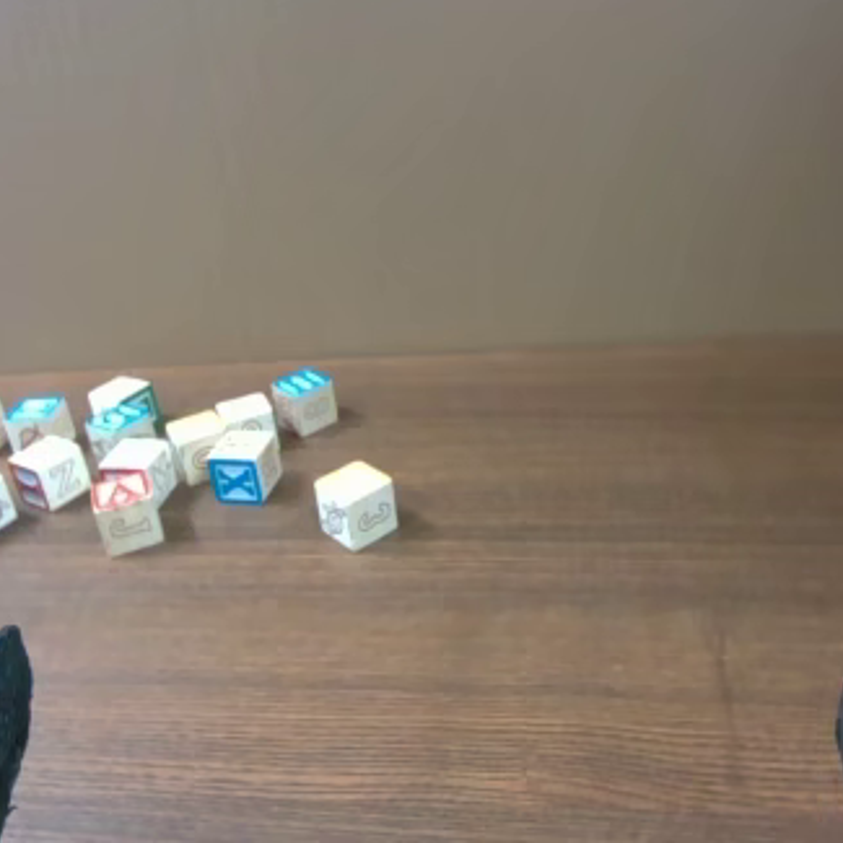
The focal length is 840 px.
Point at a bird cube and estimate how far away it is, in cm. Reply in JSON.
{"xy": [47, 465], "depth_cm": 47.3}
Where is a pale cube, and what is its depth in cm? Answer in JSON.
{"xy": [245, 463], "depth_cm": 45.8}
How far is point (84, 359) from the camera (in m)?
0.676
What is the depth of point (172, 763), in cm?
31.1
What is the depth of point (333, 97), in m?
0.563
